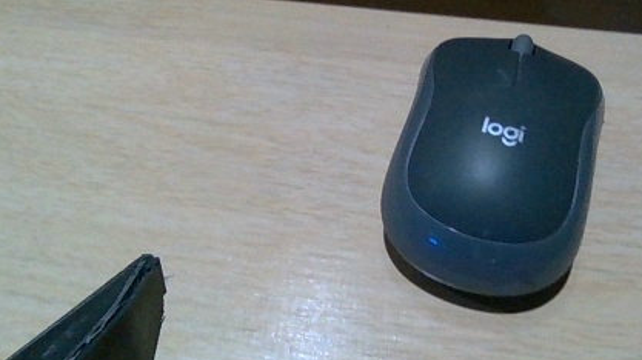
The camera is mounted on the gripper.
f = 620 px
(1) How much reach is still needed along the approach axis to get level with the computer mouse at (485, 197)? I need it in centimeters. Answer in JSON.
Solution: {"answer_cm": 5.2}
(2) The computer mouse at (485, 197), left of the hand or right of it? Answer in JSON.
Solution: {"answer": "right"}
